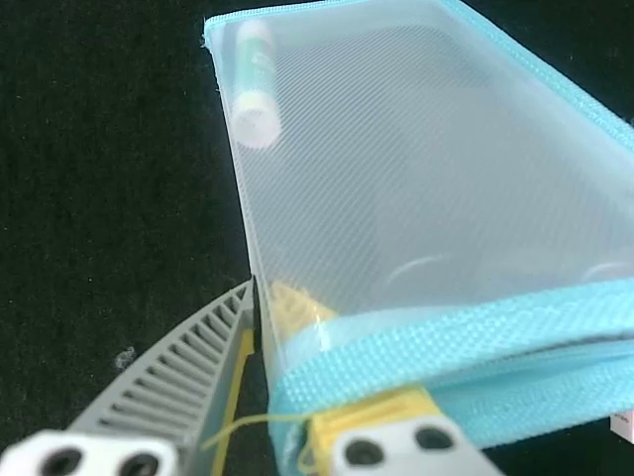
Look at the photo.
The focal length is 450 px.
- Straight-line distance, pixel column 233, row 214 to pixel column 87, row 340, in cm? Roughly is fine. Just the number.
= 12
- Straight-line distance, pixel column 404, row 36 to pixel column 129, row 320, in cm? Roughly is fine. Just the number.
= 25
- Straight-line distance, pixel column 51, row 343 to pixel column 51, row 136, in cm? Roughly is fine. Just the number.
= 13
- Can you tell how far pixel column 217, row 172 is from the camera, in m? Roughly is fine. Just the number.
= 0.29
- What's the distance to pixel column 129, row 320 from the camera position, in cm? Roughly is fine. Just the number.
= 28
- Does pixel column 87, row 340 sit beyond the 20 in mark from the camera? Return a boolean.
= false
